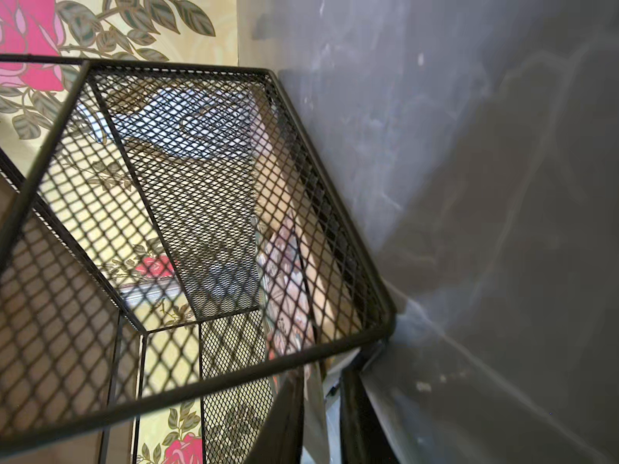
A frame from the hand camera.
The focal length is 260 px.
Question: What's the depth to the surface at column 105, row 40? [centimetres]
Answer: Maybe 30.5 cm.

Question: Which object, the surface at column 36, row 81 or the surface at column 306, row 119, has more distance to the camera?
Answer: My answer is the surface at column 36, row 81.

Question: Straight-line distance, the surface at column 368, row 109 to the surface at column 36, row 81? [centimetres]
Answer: About 44.6 cm, straight-line.

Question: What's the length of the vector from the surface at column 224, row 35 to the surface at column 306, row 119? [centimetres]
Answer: They're about 29.3 cm apart.

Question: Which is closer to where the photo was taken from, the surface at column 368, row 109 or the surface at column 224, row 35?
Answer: The surface at column 368, row 109 is closest.

